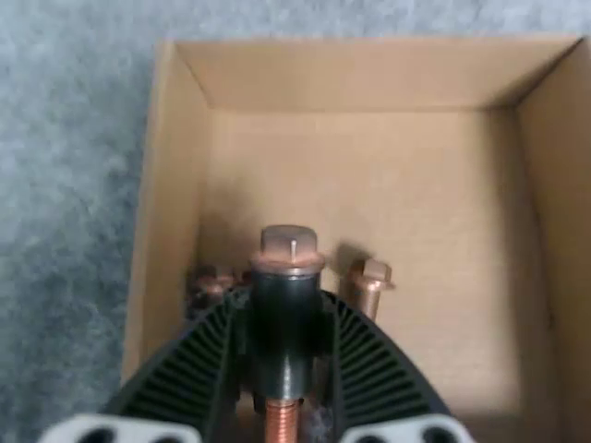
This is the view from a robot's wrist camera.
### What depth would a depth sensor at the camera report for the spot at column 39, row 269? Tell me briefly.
About 17.9 centimeters.

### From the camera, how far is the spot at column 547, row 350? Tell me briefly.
Maybe 16.7 centimeters.

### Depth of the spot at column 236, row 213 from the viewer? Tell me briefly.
Somewhere near 18.3 centimeters.

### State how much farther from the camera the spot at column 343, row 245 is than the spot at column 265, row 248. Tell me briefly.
About 6.9 centimeters further away.

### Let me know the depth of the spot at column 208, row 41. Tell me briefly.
About 14.9 centimeters.

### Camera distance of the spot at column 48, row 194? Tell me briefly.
The depth is 18.8 centimeters.

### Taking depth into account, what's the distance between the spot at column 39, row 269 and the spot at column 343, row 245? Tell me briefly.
Estimated: 13.1 centimeters.

